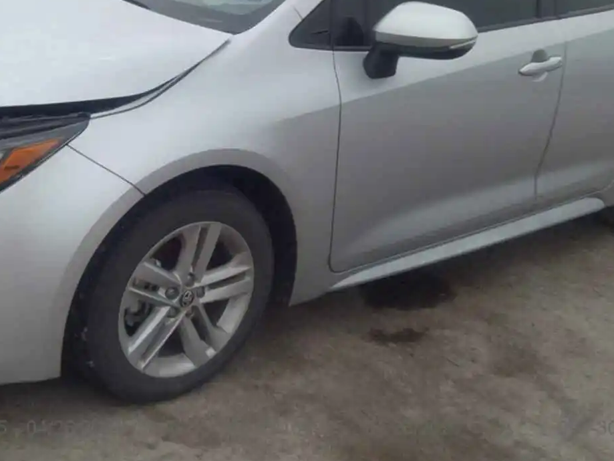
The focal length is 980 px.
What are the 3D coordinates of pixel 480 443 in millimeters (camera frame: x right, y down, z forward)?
(517, 640, 3060)

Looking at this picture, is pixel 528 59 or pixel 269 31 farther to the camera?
pixel 528 59

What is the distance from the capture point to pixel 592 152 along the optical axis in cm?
414

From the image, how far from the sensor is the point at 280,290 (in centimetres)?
321

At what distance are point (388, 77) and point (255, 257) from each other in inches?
28.3

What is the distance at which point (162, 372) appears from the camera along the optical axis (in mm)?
2891

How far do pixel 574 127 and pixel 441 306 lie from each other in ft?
2.90

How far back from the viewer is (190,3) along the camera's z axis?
9.94ft

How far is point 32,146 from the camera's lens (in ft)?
7.87

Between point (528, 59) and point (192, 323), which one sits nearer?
point (192, 323)

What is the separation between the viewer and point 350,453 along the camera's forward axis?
288 centimetres

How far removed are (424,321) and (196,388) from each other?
42.0 inches

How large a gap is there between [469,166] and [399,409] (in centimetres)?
93

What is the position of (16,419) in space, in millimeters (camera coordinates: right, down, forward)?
(-834, 545, 2773)

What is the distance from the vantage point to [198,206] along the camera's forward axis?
2.73 meters

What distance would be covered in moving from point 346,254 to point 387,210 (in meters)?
0.21

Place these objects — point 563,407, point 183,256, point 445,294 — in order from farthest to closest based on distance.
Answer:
point 445,294 → point 563,407 → point 183,256

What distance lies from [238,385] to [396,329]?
77 cm

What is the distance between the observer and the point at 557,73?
3.76 meters

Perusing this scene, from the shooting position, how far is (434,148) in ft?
11.0

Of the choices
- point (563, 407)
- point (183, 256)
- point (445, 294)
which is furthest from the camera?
point (445, 294)

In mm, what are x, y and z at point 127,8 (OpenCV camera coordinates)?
(-552, -685, 2953)

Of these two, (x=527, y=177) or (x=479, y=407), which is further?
(x=527, y=177)
